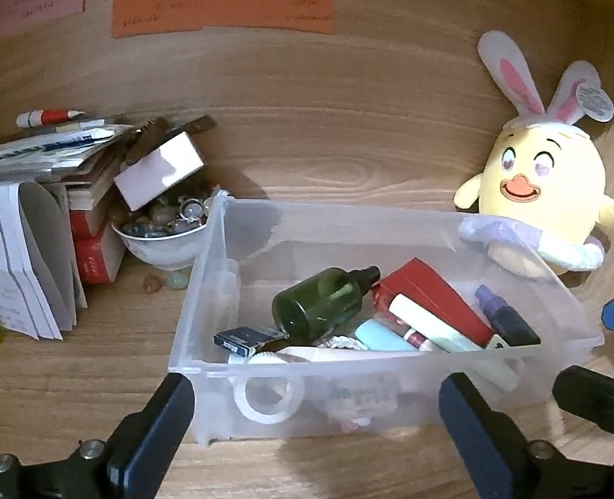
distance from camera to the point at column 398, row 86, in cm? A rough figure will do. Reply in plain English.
Measured from the camera, the point at column 398, row 86 is 33 centimetres away.
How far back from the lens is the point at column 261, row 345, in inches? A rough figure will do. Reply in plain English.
The point at column 261, row 345 is at a depth of 8 inches.
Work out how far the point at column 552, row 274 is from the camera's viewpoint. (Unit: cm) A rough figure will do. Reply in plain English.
The z-distance from the camera to the point at column 552, row 274 is 22 centimetres.
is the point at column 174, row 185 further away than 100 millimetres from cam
yes
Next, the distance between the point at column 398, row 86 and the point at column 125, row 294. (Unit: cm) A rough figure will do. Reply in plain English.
The Euclidean distance from the point at column 398, row 86 to the point at column 125, row 294 measures 33 centimetres.
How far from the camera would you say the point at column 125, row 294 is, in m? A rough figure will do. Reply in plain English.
The estimated depth of the point at column 125, row 294 from the camera is 0.28 metres.
